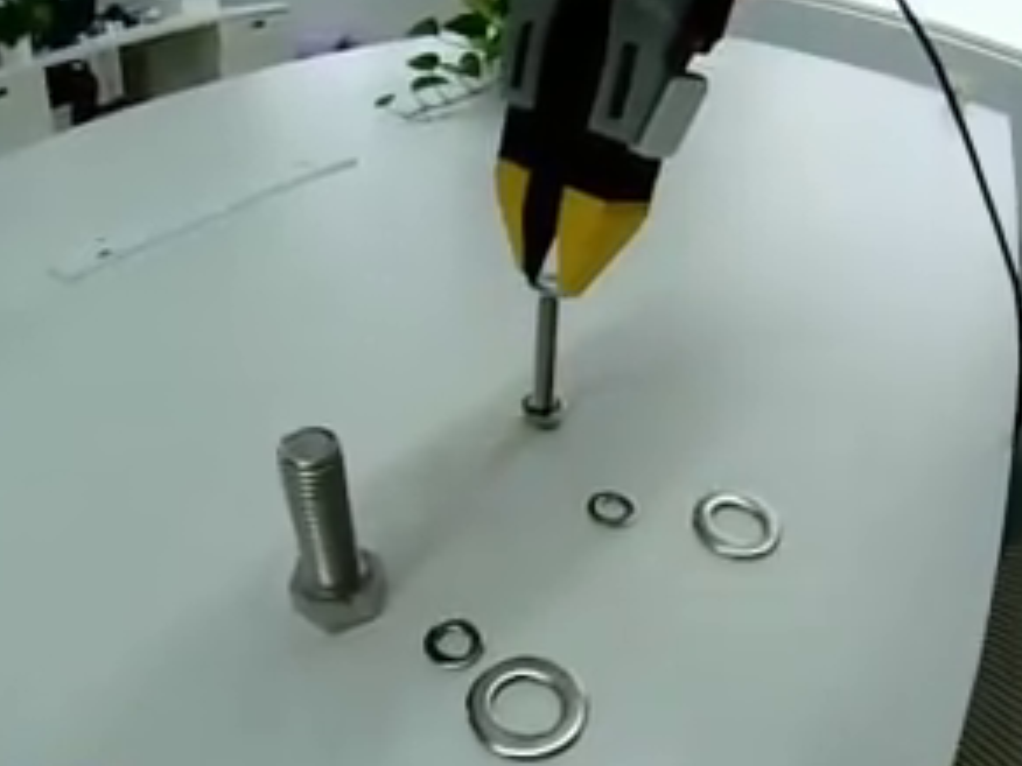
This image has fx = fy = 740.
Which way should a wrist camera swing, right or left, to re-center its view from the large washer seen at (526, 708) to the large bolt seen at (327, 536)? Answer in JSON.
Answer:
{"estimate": "left"}
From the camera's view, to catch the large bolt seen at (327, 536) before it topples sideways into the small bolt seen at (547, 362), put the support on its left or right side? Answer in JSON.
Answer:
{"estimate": "right"}
